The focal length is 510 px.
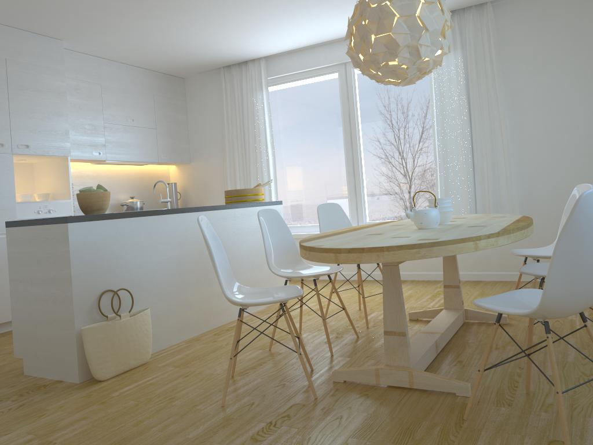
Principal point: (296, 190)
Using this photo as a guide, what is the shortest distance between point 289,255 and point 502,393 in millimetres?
1641

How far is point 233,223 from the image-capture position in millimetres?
4294

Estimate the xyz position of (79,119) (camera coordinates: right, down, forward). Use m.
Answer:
(-2.30, -0.75, 5.42)

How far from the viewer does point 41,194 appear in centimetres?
505

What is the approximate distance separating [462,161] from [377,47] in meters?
2.51

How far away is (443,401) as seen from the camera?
89.4 inches

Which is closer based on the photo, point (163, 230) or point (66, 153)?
point (163, 230)

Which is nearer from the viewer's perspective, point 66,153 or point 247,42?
point 66,153

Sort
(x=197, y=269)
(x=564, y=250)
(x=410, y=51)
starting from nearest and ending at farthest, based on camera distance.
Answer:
(x=564, y=250) < (x=410, y=51) < (x=197, y=269)

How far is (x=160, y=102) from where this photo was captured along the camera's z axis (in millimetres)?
6489

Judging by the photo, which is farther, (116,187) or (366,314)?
(116,187)

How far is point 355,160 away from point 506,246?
6.01 ft

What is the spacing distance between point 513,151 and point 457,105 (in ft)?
2.28

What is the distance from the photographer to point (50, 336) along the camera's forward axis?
119 inches

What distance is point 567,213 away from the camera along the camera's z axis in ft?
11.6

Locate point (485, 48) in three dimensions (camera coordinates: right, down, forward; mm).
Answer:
(1847, -1384, 5006)

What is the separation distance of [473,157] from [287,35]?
7.59 feet

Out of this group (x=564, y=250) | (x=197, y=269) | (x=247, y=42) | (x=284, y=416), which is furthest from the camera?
(x=247, y=42)

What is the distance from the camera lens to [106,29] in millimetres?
4871

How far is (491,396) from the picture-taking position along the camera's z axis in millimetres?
2288

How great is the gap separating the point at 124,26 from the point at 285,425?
4.01m

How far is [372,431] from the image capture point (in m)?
2.03

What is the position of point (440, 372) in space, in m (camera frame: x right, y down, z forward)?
(0.74, 0.94, 2.63)
